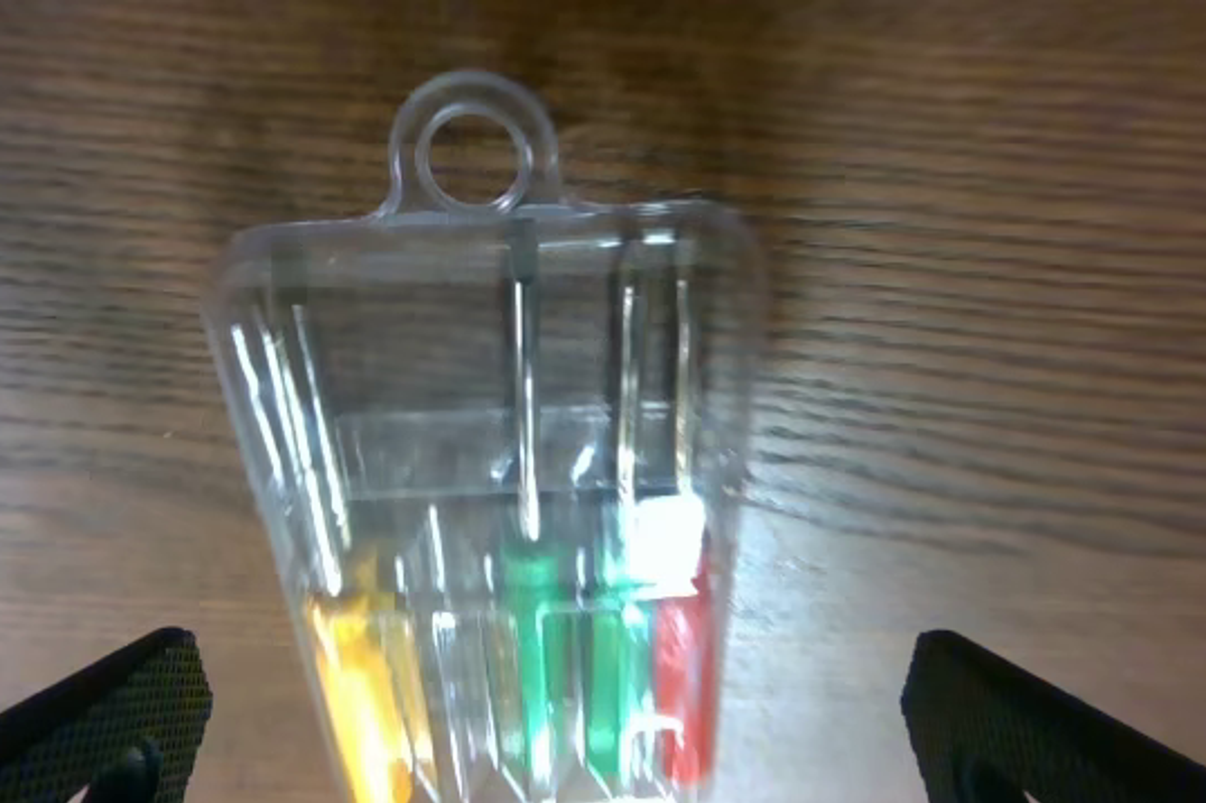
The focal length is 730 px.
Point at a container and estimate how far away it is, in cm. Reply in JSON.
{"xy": [485, 357], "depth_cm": 11.5}
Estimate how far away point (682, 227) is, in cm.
10.6
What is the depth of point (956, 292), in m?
0.113
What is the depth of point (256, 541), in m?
0.131
